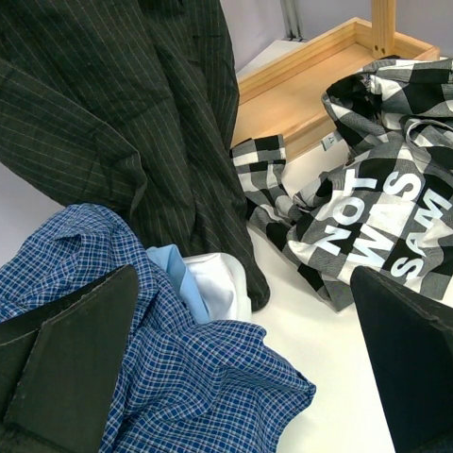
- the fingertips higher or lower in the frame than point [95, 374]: Higher
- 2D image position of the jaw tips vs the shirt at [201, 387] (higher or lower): Higher
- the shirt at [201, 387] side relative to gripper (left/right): Left
